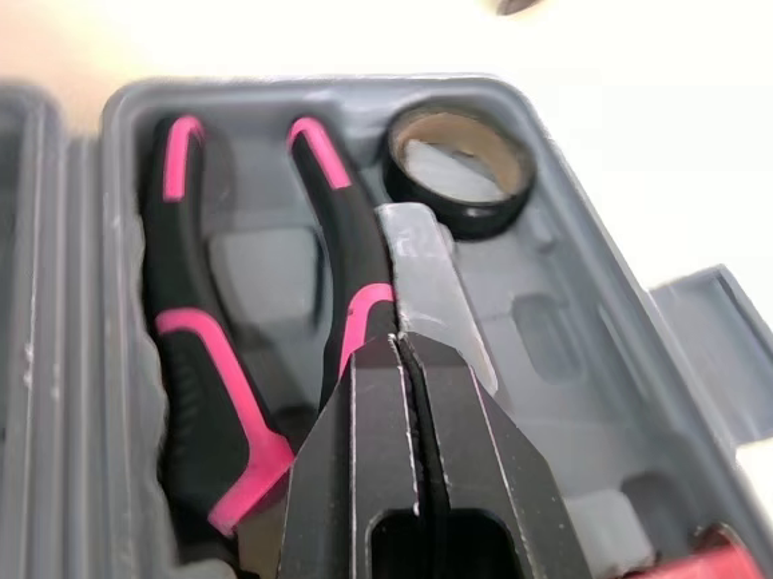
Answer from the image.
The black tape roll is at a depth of 14.7 cm.
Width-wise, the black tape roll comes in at 4.1 cm.
